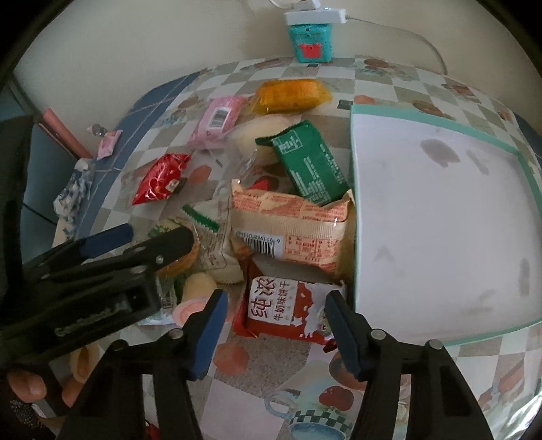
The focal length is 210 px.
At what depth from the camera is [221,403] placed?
12.9 cm

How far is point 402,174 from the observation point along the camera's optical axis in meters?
0.169

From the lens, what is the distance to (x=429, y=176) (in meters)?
0.161

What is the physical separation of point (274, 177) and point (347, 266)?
115 millimetres

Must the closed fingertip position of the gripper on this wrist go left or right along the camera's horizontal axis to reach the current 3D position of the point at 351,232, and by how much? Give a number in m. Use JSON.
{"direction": "right", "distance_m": 0.050}

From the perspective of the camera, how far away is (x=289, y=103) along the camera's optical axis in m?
0.212

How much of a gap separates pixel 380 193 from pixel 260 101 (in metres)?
0.179

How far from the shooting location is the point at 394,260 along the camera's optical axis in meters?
0.145

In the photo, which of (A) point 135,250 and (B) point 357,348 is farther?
(A) point 135,250

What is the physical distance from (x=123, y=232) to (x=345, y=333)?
0.193 m

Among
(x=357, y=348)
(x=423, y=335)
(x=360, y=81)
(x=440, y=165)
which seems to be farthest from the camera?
(x=360, y=81)

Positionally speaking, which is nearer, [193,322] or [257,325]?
[193,322]

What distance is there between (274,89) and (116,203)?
0.947ft

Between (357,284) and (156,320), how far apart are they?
0.531ft

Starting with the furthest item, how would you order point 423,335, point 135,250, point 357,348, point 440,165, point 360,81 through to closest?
point 360,81 → point 440,165 → point 423,335 → point 135,250 → point 357,348

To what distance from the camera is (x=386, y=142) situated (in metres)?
0.185

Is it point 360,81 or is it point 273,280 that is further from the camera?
point 360,81

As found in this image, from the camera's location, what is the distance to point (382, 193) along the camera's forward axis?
0.547ft

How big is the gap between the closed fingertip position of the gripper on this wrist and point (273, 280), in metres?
0.014

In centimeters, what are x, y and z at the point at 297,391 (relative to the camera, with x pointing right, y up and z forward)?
(1.7, -11.4, 12.5)

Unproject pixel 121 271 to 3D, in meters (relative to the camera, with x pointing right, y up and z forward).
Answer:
(-0.068, -0.014, 0.073)

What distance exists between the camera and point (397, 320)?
128 millimetres

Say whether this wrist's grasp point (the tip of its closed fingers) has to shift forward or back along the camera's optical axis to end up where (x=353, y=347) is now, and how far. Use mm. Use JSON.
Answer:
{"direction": "back", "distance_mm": 60}

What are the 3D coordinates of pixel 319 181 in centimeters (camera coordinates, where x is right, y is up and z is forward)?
(3.6, 4.5, 15.9)

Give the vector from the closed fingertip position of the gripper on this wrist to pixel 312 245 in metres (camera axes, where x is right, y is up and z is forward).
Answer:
(0.022, 0.032, 0.001)

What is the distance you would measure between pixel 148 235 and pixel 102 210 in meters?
0.226

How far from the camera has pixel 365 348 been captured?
0.220 ft
